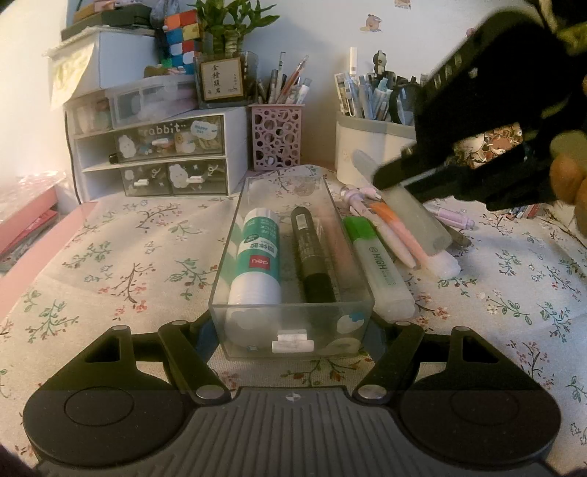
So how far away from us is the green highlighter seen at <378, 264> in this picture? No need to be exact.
Depth: 0.18 m.
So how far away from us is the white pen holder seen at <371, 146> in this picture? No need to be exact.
Depth: 0.28 m.
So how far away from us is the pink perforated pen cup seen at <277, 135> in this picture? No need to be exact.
Depth: 0.35 m.
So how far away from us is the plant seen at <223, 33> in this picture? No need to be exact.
Depth: 0.27 m.
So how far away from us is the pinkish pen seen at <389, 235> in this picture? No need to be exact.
Depth: 0.22 m.
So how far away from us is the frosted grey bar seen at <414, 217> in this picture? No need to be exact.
Depth: 0.15 m.
